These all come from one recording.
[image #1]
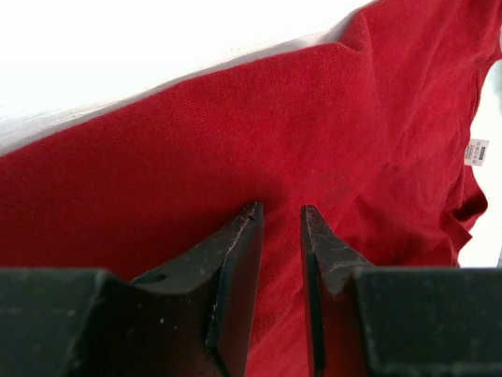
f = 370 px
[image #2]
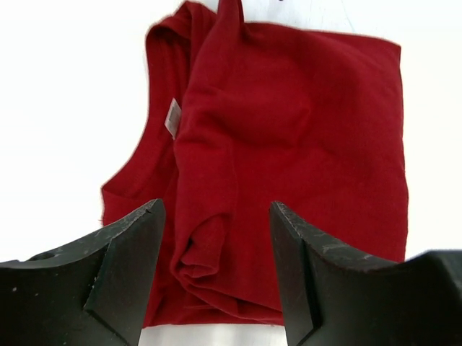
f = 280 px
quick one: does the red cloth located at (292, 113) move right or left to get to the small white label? left
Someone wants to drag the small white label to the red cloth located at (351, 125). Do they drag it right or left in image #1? left
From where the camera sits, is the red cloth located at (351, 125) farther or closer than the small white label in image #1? closer
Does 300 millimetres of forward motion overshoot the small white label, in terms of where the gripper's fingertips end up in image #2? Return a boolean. true
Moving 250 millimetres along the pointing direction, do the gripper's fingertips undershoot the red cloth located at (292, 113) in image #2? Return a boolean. false
